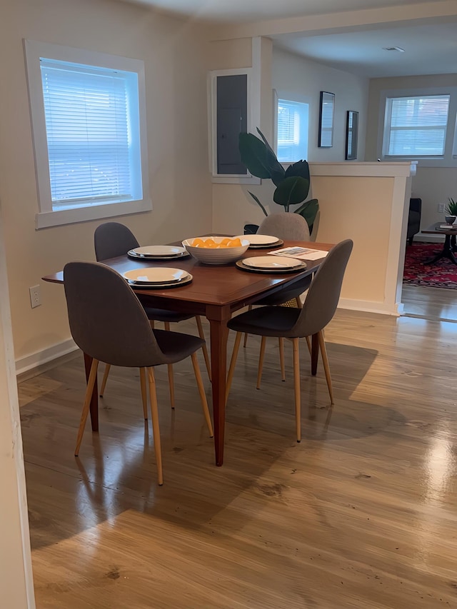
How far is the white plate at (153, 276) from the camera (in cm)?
236.1
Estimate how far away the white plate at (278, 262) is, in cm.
257.2
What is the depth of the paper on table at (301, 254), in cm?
285.0
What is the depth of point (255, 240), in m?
3.059
